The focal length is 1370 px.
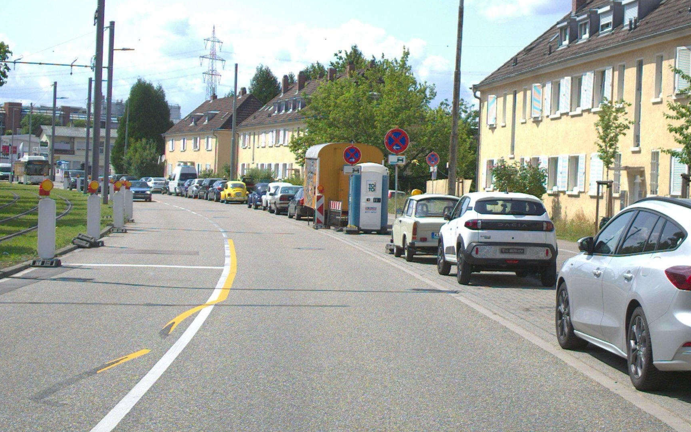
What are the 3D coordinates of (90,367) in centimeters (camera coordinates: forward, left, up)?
(1148, 213, -125)

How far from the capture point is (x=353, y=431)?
28.6ft

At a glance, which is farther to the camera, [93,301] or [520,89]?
[520,89]

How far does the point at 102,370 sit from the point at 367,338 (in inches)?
128

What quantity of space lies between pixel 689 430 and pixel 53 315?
8.59 metres

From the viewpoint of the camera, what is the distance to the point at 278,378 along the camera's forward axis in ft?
35.8

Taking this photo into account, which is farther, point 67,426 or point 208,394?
point 208,394

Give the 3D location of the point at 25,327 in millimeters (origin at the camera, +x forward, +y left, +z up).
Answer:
(14284, 3323, -1153)

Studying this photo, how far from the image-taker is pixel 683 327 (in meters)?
9.70

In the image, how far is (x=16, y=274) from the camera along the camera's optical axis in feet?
70.4

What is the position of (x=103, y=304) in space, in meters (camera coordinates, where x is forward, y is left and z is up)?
(17.12, 3.01, -1.09)

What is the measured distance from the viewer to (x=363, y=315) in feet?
53.0

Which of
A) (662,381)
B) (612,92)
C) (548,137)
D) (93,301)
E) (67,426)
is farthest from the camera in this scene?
(548,137)

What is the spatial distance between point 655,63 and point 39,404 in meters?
36.4

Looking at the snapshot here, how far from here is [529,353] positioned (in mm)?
12832

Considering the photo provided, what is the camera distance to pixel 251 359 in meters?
12.1

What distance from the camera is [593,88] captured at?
50.5 m

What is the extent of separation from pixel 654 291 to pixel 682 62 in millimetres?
31881

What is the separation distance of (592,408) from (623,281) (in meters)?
1.80

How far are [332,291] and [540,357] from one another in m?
7.75

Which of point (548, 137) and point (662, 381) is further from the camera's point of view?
point (548, 137)

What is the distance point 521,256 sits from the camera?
21.5m

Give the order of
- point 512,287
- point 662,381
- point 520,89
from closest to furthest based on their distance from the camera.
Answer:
1. point 662,381
2. point 512,287
3. point 520,89
